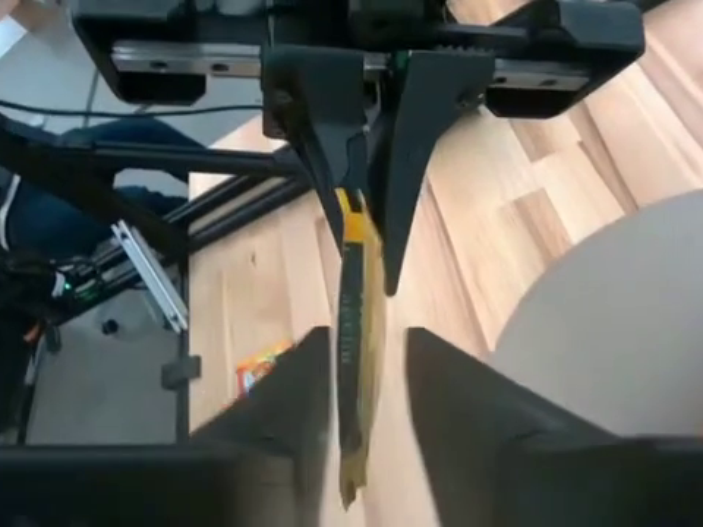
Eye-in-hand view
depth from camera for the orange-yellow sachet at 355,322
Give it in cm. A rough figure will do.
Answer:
The camera is 10 cm from the orange-yellow sachet at 355,322.
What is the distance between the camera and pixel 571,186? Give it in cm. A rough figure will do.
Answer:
Close to 42 cm.
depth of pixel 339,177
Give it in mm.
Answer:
Roughly 148 mm.
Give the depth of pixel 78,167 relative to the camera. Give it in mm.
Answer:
Close to 480 mm.
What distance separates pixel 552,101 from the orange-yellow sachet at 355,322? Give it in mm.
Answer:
Close to 158 mm.
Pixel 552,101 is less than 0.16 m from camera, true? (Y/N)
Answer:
N
